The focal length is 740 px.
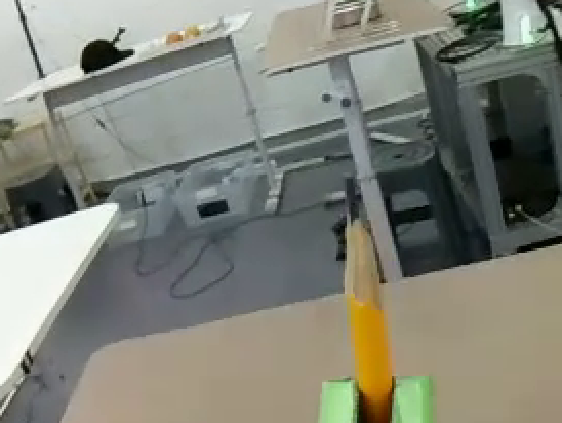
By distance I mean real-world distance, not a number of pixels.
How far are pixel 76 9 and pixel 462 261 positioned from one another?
8.819ft

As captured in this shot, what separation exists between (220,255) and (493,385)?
2765mm

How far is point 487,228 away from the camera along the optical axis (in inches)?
90.64

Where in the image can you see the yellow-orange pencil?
[370,327]

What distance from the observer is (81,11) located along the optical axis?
402.0 centimetres

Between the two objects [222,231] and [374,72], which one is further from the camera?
[374,72]

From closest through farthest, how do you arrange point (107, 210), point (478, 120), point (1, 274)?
point (1, 274) < point (107, 210) < point (478, 120)

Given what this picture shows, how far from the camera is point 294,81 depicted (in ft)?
13.336

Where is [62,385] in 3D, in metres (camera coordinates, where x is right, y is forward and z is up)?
(-0.830, 2.673, -0.640)

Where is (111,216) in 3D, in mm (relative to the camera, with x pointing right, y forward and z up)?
(-296, 1280, -8)

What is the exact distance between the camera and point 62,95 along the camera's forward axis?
10.785 feet

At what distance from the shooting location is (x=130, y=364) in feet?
2.626

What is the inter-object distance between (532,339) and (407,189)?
1.906 m

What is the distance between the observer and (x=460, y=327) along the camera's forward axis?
0.689m

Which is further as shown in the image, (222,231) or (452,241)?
(222,231)

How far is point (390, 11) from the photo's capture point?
2497 mm

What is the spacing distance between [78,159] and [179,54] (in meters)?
1.226

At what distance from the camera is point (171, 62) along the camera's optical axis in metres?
3.247
